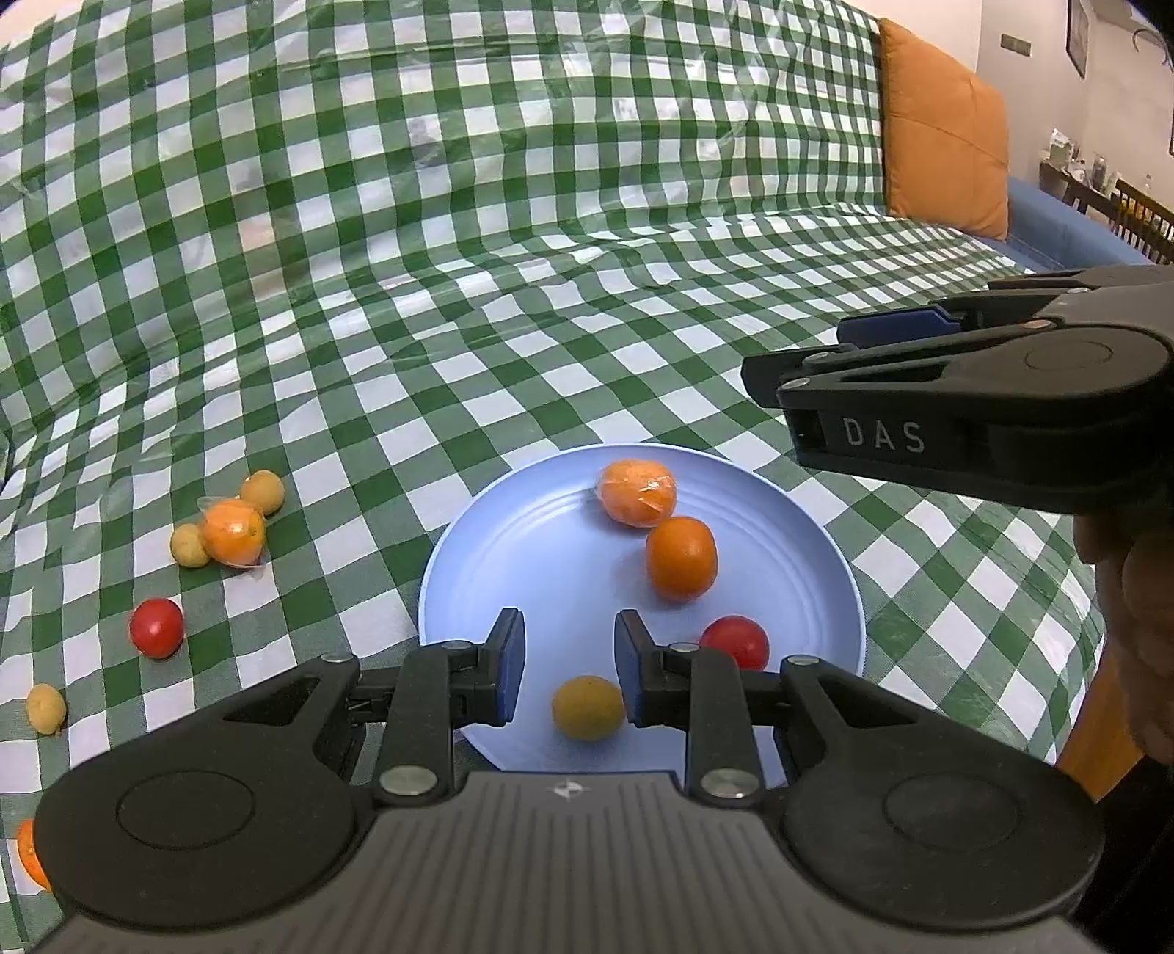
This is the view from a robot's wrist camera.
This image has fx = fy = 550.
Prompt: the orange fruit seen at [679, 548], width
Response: 1.3 inches

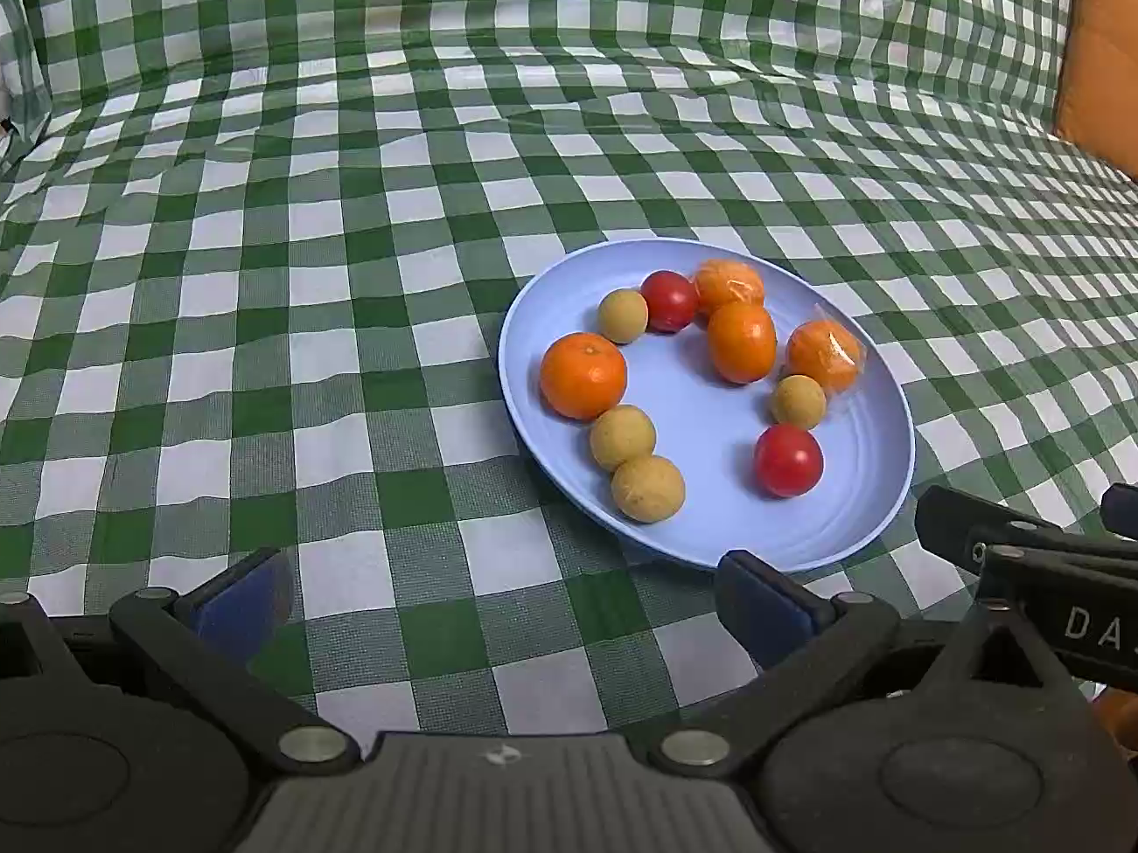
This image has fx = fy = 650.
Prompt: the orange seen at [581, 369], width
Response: 1.5 inches

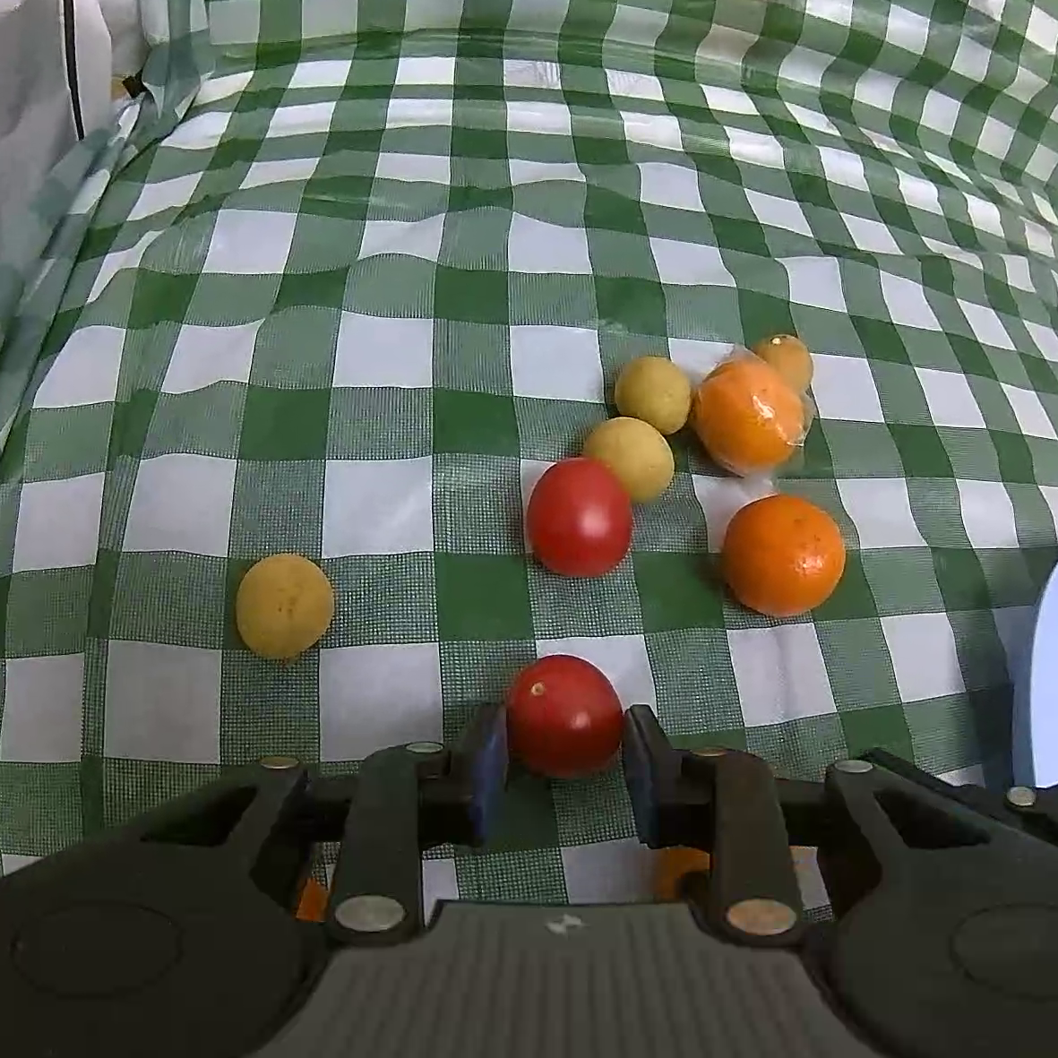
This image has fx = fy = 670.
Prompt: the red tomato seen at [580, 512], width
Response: 1.2 inches

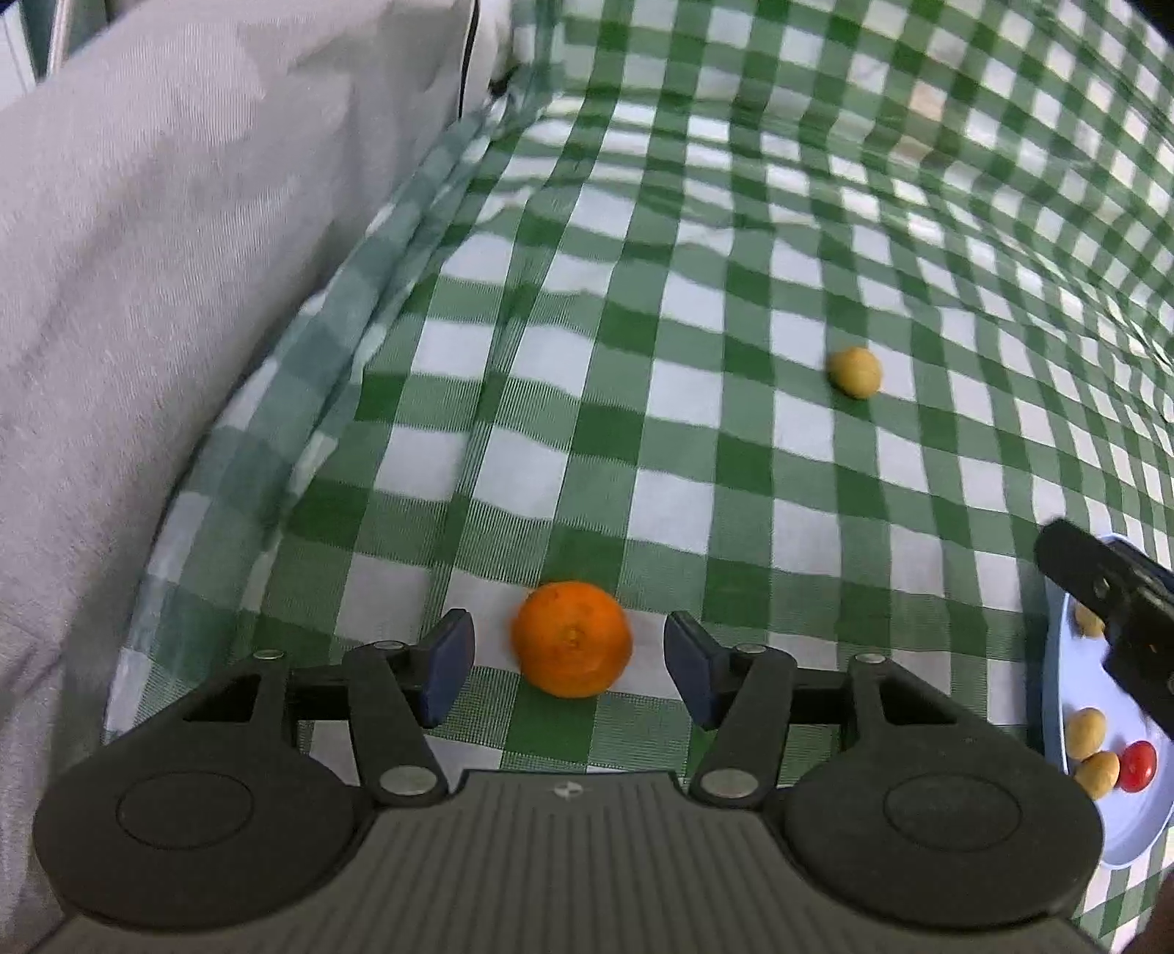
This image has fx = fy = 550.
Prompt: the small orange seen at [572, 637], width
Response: 1.4 inches

